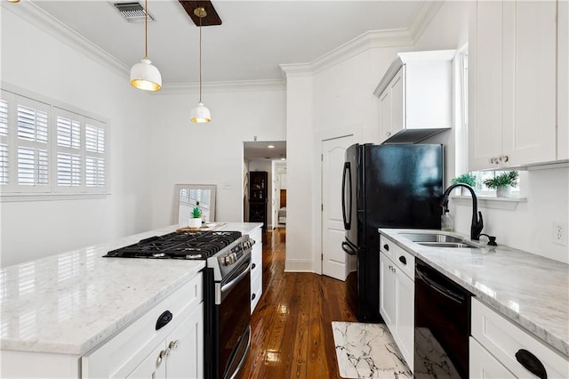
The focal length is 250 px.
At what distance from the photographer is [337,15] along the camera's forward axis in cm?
277

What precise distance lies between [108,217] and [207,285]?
322cm

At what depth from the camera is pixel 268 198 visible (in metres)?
8.34

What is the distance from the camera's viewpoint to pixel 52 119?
2.86 meters

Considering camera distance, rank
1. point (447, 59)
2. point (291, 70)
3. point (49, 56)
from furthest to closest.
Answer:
point (291, 70) > point (49, 56) > point (447, 59)

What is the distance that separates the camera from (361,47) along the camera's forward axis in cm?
327

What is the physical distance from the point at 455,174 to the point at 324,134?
1.96 meters

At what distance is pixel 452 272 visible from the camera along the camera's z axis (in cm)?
108

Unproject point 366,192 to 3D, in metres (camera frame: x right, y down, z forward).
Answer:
(0.76, 0.03, 2.26)

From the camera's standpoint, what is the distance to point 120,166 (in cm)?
397

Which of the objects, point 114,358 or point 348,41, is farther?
point 348,41

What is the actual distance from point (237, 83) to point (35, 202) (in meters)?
3.32

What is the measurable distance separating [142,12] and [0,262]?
293cm

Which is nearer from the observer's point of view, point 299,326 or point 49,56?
point 299,326

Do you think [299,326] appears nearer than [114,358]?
No

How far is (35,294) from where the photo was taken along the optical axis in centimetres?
89

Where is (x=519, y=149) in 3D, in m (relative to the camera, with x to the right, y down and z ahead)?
(1.08, -0.19, 1.13)

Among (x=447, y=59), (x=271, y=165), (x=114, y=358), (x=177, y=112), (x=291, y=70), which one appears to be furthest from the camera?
(x=271, y=165)

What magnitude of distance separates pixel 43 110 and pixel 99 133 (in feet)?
2.62

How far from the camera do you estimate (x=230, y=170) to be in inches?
181

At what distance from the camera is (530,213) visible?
4.60ft

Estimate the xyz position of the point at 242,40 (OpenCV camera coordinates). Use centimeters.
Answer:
(-56, -197, 326)

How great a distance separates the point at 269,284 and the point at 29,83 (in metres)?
3.62
